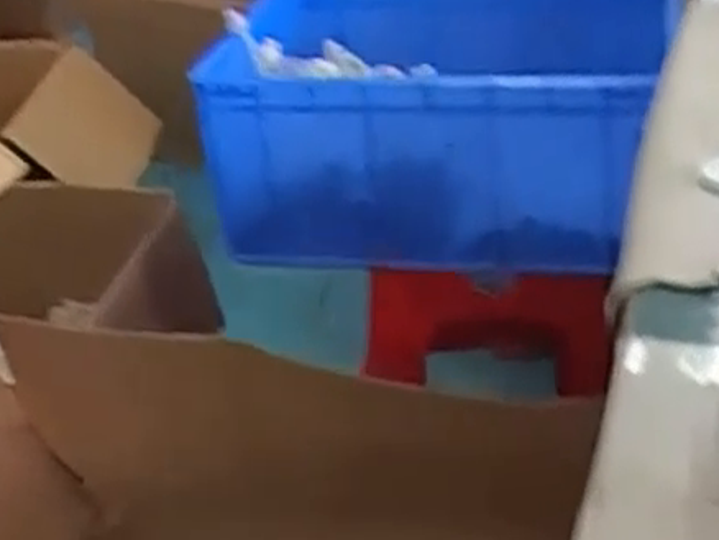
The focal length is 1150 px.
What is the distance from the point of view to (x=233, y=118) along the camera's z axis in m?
1.259

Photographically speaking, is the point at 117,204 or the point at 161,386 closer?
the point at 161,386

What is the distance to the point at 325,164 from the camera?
1.269m

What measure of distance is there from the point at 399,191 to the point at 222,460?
0.353 metres

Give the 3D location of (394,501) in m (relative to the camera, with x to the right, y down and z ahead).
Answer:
(0.034, 0.219, 1.089)

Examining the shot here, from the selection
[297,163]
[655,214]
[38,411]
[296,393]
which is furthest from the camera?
[297,163]

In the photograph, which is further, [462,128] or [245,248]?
[245,248]

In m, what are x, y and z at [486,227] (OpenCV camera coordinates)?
(0.139, -0.047, 1.254)

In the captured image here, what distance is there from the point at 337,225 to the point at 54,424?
1.226 feet

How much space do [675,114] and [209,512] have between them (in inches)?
24.27

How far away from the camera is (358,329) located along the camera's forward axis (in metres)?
1.460

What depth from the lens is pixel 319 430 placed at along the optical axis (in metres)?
1.028

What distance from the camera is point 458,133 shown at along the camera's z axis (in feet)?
4.003

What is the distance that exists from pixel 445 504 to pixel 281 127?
0.448 meters

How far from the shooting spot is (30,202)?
1700 millimetres

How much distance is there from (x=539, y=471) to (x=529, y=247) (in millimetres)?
327

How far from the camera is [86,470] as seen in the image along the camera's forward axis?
3.926ft

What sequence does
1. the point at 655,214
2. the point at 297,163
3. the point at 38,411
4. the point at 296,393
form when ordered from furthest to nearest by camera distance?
the point at 297,163 → the point at 38,411 → the point at 296,393 → the point at 655,214

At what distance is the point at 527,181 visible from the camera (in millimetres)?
1229

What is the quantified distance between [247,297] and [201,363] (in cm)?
45.6

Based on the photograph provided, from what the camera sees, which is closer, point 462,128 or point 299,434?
point 299,434

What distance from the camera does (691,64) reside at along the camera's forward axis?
1142mm

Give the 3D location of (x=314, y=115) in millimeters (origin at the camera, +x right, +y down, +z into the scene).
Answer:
(-48, -166, 1249)
